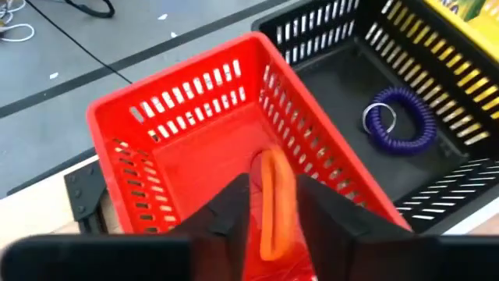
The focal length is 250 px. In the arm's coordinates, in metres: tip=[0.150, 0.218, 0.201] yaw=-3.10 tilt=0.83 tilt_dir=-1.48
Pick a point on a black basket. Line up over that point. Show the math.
Black basket: at (366, 70)
Spot straight below the gripper: (273, 217)
Gap right in the image ≈ 0.083 m
Gap up in the image ≈ 0.116 m
Image right, in the arm's axes = (cos(yaw), sin(yaw)) = (cos(-3.10), sin(-3.10)) = (-0.999, -0.042)
Image up, in the arm's axes = (-sin(yaw), cos(yaw)) = (0.042, -0.999)
Move = gap right × image right + gap up × image up = 0.083 × (-0.999, -0.042) + 0.116 × (0.042, -0.999) = (-0.078, -0.119) m
Goal = tip + move = (0.150, 0.218) + (-0.078, -0.119) = (0.072, 0.099) m
Distance to move = √((-0.078)² + (-0.119)²) = 0.142 m
Lined up before moving (within 0.02 m)? 0.142 ≥ 0.02, so no
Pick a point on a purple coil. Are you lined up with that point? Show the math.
Purple coil: at (398, 125)
Spot straight below the gripper: (273, 217)
Gap right in the image ≈ 0.098 m
Gap up in the image ≈ 0.066 m
Image right, in the arm's axes = (cos(yaw), sin(yaw)) = (cos(-3.10), sin(-3.10)) = (-0.999, -0.042)
Image up, in the arm's axes = (-sin(yaw), cos(yaw)) = (0.042, -0.999)
Move = gap right × image right + gap up × image up = 0.098 × (-0.999, -0.042) + 0.066 × (0.042, -0.999) = (-0.095, -0.070) m
Goal = tip + move = (0.150, 0.218) + (-0.095, -0.070) = (0.055, 0.148) m
Distance to move = √((-0.095)² + (-0.070)²) = 0.118 m
Lined up (within 0.02 m)? 0.118 ≥ 0.02, so no
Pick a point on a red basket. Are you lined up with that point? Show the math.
Red basket: at (195, 116)
Spot straight below the gripper: (273, 217)
Gap right in the image ≈ -0.054 m
Gap up in the image ≈ 0.069 m
Image right, in the arm's axes = (cos(yaw), sin(yaw)) = (cos(-3.10), sin(-3.10)) = (-0.999, -0.042)
Image up, in the arm's axes = (-sin(yaw), cos(yaw)) = (0.042, -0.999)
Move = gap right × image right + gap up × image up = -0.054 × (-0.999, -0.042) + 0.069 × (0.042, -0.999) = (0.057, -0.067) m
Goal = tip + move = (0.150, 0.218) + (0.057, -0.067) = (0.207, 0.151) m
Distance to move = √(0.057² + (-0.067)²) = 0.088 m
Lined up (within 0.02 m)? 0.088 ≥ 0.02, so no
